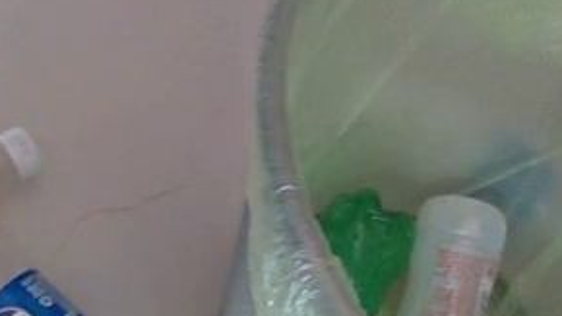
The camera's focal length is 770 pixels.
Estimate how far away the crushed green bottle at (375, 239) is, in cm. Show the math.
Real span ≈ 6.2 cm
Opposite edges: (350, 192), (398, 281)
Span in pixels = sqrt((398 - 350)^2 + (281 - 192)^2) = 101 px
Distance from the camera = focal length * real span / span in pixels = 770 * 6.2 / 101 = 47.3 cm
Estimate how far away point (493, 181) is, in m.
0.461
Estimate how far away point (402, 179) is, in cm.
47.7
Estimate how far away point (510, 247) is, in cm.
48.7
